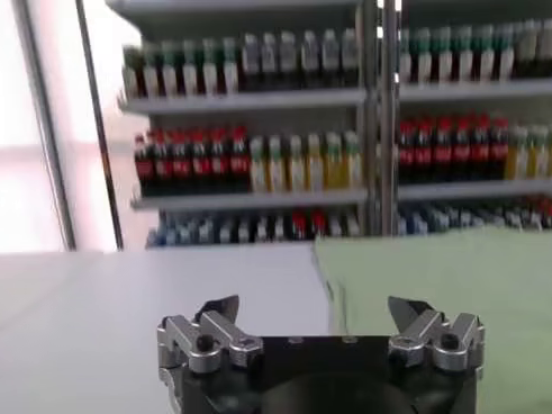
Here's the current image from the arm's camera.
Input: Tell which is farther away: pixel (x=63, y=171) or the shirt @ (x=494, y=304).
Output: pixel (x=63, y=171)
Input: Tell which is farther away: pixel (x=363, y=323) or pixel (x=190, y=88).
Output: pixel (x=190, y=88)
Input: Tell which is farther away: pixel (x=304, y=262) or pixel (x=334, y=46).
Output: pixel (x=334, y=46)
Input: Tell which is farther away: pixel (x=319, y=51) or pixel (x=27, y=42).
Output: pixel (x=27, y=42)
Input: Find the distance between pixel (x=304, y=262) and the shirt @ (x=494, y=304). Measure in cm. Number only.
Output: 22.8
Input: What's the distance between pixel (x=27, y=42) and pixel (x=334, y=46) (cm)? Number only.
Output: 158.7
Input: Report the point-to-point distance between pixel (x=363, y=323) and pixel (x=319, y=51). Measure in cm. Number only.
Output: 82.4
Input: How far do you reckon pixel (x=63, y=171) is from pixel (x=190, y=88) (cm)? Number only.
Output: 140.0
